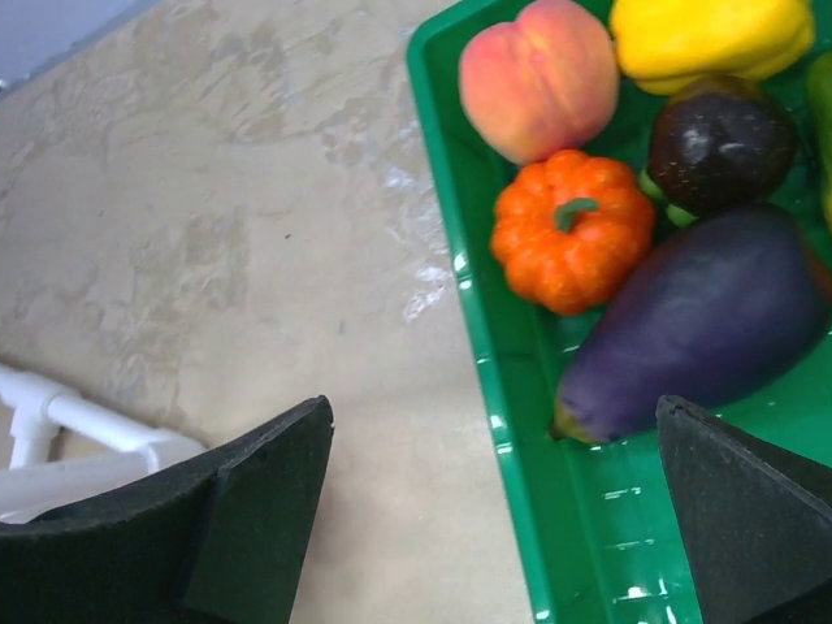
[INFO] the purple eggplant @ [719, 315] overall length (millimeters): 137
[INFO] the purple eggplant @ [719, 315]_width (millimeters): 67
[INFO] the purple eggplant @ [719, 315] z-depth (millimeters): 221
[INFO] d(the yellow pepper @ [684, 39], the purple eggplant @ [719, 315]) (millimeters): 128
